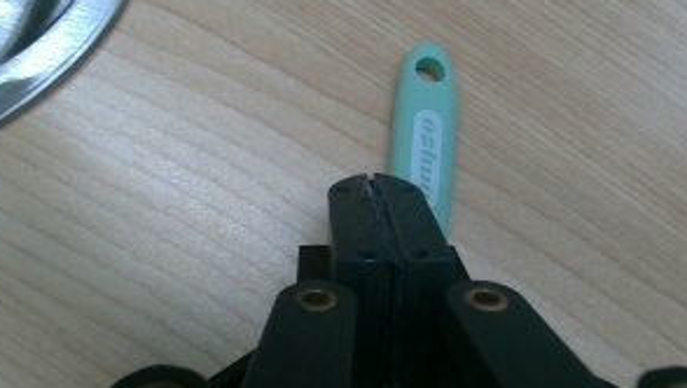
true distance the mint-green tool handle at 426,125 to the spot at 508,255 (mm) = 37
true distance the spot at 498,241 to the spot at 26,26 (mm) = 125
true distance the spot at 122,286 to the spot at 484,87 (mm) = 101
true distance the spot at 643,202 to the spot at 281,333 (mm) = 109
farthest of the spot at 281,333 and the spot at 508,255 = spot at 508,255
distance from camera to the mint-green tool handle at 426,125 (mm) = 124
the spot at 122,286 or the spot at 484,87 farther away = spot at 484,87
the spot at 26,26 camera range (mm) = 119
